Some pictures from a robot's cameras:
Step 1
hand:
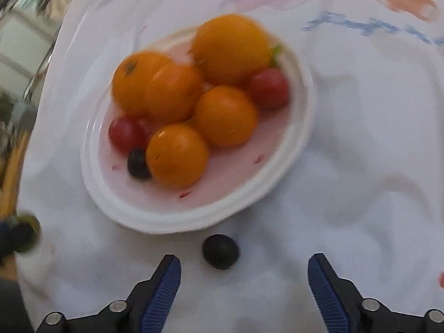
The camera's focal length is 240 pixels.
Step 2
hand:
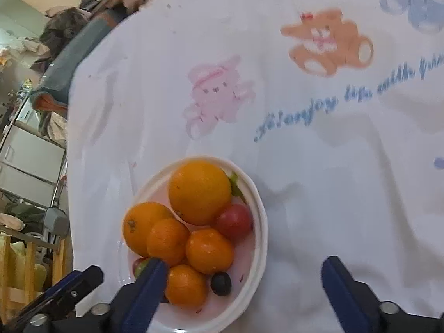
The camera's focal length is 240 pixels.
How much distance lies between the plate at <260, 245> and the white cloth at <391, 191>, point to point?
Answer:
11.3 cm
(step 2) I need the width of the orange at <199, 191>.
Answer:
Maybe 5.8 cm.
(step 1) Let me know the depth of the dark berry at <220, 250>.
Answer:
Roughly 14.6 cm from the viewpoint.
